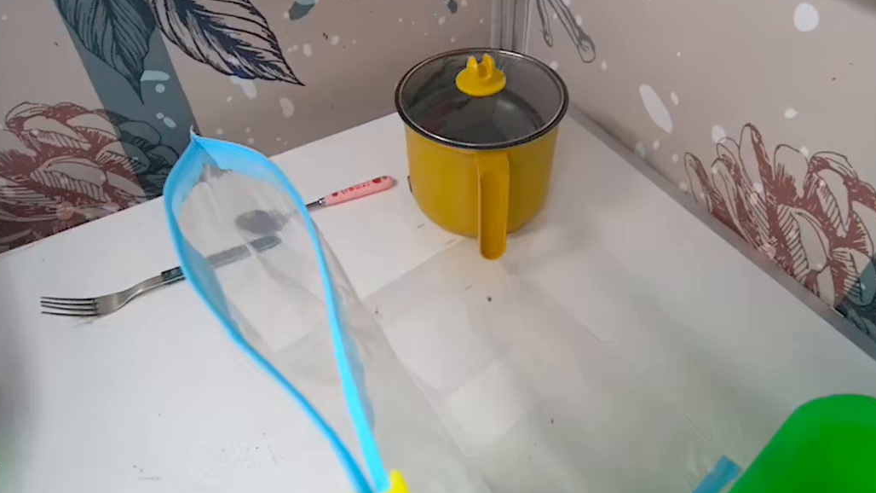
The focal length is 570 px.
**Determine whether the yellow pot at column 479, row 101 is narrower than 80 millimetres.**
No.

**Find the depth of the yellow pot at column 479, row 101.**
558 millimetres or so.

